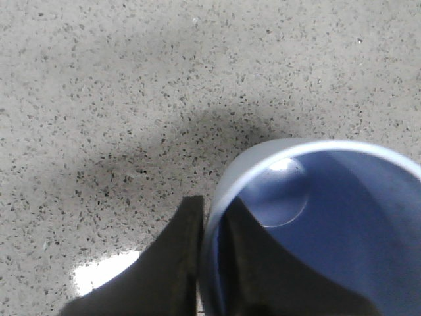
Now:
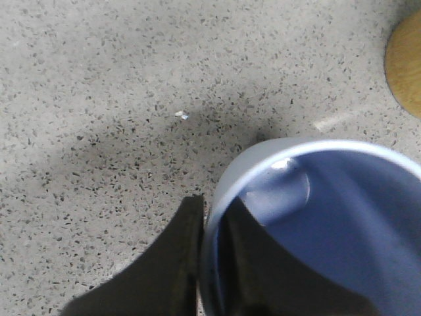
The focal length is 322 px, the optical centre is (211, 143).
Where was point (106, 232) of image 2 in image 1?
[272, 119]
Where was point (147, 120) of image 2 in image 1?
[328, 33]
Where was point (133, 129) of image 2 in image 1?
[314, 37]
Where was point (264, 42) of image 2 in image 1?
out of view
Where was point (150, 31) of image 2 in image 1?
out of view
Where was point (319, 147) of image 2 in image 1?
on the gripper
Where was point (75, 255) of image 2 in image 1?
[242, 132]
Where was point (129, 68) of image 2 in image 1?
out of view
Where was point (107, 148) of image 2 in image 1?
[289, 48]
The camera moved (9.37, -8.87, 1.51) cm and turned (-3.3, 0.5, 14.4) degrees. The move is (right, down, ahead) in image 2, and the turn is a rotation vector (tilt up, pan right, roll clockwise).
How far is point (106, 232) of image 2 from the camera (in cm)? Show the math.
In image 1: (272, 119)
Lens distortion: small
Corrected for the turn = (272, 119) rotated by (3.3, -0.5, -14.4) degrees = (259, 86)
Parallax in x = 259 - 106 = 153 px
Pixels from centre = 259 - 211 = 48 px
Depth = (focal length × move right - pixels from centre × move ahead) / parallax = (322 × 9.37 - 48 × 1.51) / 153 = (3017.14 - 72.48) / 153 = 2944.66 / 153 = 19.2 cm
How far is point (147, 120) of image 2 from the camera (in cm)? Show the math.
In image 1: (328, 33)
Lens distortion: small
Corrected for the turn = (328, 33) rotated by (3.3, -0.5, -14.4) degrees = (294, -14)
Parallax in x = 294 - 147 = 147 px
Pixels from centre = 294 - 211 = 83 px
Depth = (focal length × move right - pixels from centre × move ahead) / parallax = (322 × 9.37 - 83 × 1.51) / 147 = (3017.14 - 125.33) / 147 = 2891.81 / 147 = 19.7 cm
